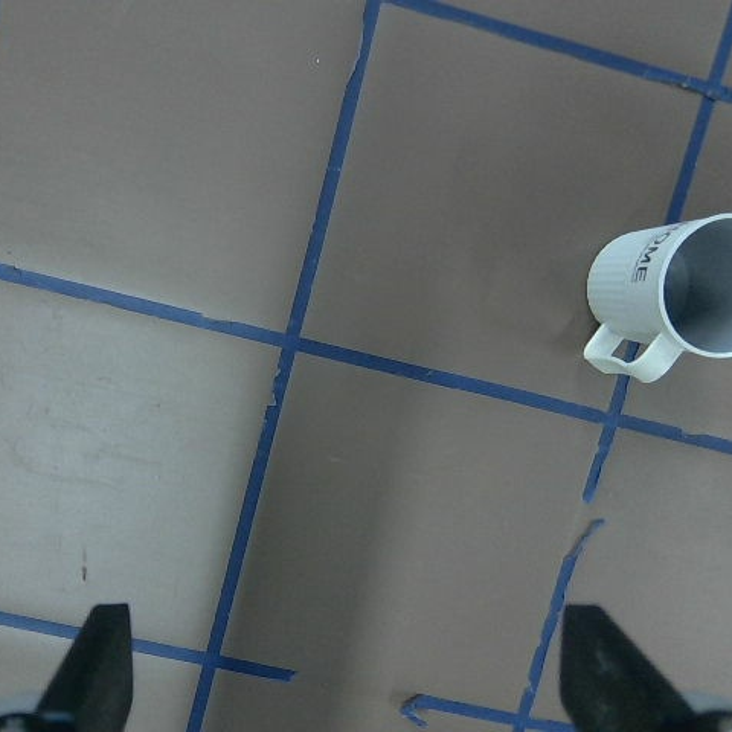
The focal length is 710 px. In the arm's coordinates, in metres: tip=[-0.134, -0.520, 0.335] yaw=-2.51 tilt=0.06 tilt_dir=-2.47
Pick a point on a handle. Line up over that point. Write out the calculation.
Handle: at (664, 351)
Going straight down, the gripper lands at: (276, 401)
Error right in the picture ≈ 0.227 m
Error up in the picture ≈ 0.039 m
Picture right, in the arm's axes = (cos(yaw), sin(yaw)) = (cos(-2.51), sin(-2.51)) = (-0.807, -0.590)
Picture up, in the arm's axes = (-sin(yaw), cos(yaw)) = (0.590, -0.807)
Move = error right · picture right + error up · picture up = 0.227 · (-0.807, -0.590) + 0.039 · (0.590, -0.807) = (-0.160, -0.165) m
Target = tip + move = (-0.134, -0.520) + (-0.160, -0.165) = (-0.294, -0.685) m
Distance to move = √((-0.160)² + (-0.165)²) = 0.230 m
Lined up already (within 0.02 m)? 0.230 ≥ 0.02, so no
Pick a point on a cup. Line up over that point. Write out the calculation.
Cup: at (676, 288)
Going straight down, the gripper lands at: (276, 401)
Error right in the picture ≈ 0.285 m
Error up in the picture ≈ 0.076 m
Picture right, in the arm's axes = (cos(yaw), sin(yaw)) = (cos(-2.51), sin(-2.51)) = (-0.807, -0.590)
Picture up, in the arm's axes = (-sin(yaw), cos(yaw)) = (0.590, -0.807)
Move = error right · picture right + error up · picture up = 0.285 · (-0.807, -0.590) + 0.076 · (0.590, -0.807) = (-0.185, -0.229) m
Target = tip + move = (-0.134, -0.520) + (-0.185, -0.229) = (-0.319, -0.749) m
Distance to move = √((-0.185)² + (-0.229)²) = 0.294 m
Lined up already (within 0.02 m)? 0.294 ≥ 0.02, so no
